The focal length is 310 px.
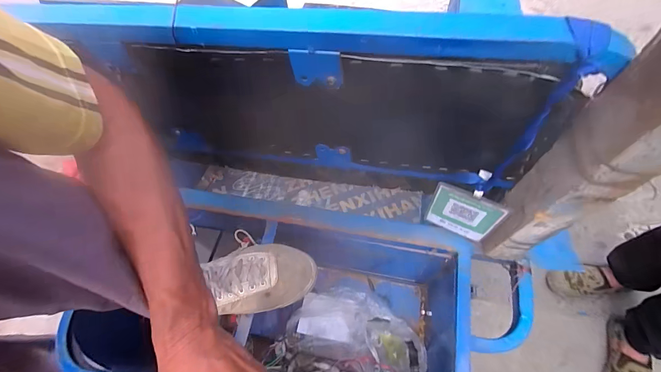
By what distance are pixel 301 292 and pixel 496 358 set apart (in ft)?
2.325

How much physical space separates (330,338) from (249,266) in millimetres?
320

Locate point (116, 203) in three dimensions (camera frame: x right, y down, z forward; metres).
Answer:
(-0.197, 0.016, 0.281)

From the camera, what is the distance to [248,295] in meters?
0.465

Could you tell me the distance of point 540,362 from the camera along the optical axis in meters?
0.819

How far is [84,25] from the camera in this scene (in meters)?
0.296

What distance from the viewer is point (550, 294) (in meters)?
0.896

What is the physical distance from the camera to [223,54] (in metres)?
0.297

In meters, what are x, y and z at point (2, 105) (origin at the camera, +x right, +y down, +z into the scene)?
(-0.202, -0.049, 0.188)

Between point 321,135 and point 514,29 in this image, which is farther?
point 321,135

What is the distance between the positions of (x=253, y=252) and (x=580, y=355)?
2.997ft

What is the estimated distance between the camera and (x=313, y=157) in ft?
1.460

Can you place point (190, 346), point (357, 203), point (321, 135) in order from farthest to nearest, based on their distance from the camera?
1. point (357, 203)
2. point (321, 135)
3. point (190, 346)

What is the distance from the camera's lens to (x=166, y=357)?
0.844 feet

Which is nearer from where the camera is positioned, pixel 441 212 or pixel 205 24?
pixel 205 24

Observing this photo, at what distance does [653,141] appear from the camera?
20.1cm

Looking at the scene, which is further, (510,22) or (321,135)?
(321,135)

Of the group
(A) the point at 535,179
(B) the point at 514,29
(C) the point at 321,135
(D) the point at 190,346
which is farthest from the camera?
(C) the point at 321,135

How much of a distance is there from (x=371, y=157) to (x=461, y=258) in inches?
9.33

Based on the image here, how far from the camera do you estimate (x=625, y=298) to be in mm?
846

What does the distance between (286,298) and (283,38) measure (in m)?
0.366

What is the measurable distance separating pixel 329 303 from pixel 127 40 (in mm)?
620

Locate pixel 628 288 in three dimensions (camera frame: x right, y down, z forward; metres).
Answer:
(0.817, 0.282, 0.840)
